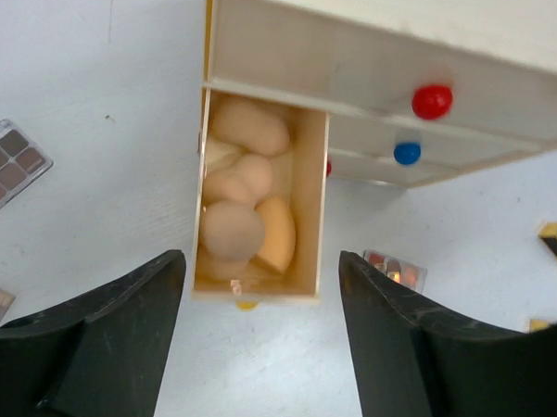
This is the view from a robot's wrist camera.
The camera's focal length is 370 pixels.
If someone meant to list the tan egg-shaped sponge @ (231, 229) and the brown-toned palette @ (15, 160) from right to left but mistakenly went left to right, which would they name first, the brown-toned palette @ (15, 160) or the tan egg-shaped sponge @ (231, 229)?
the brown-toned palette

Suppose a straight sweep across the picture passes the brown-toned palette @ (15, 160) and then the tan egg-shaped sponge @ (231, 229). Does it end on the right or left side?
right

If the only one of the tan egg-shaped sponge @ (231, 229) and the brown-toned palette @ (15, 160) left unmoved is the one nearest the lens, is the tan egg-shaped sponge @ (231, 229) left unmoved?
yes

